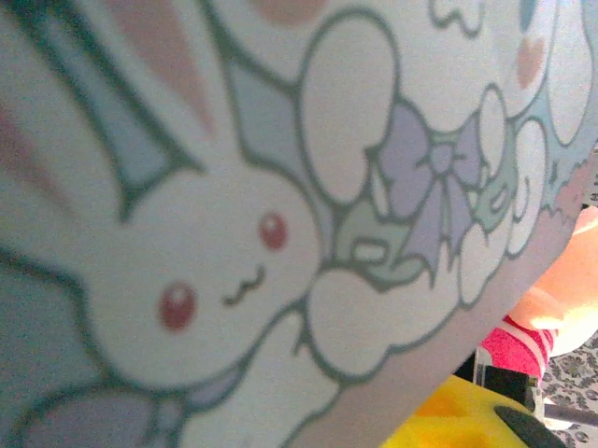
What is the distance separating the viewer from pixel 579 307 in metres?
0.23

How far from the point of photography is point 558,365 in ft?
1.82

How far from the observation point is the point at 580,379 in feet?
1.75

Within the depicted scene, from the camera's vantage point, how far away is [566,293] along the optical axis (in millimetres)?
233

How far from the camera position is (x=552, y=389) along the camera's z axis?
1.798 ft

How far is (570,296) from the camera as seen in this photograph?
0.763 ft
